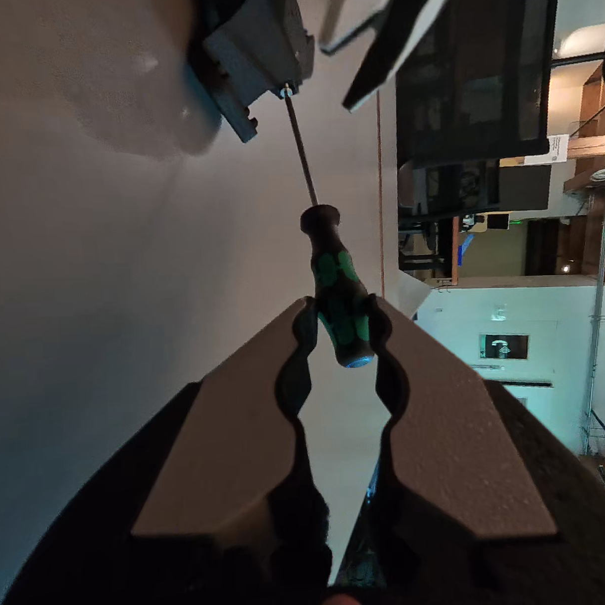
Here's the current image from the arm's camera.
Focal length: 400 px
- Find which of point (44, 342) and point (361, 24) lies farther from the camera.
= point (361, 24)
- Of point (246, 455) and point (480, 123), which has the smaller depth?
= point (246, 455)
- Work out how far point (179, 188) is from the camera's viewpoint. (in centimeters)
= 17.3
- I want to know how far point (310, 137) is from the camera. (in centimeters)
= 31.7
- From this vantage point, how far off is point (456, 544), in centimeters?
= 5.7
- How far is it from point (179, 188) over to point (480, 123), in centimeters?
= 101.4
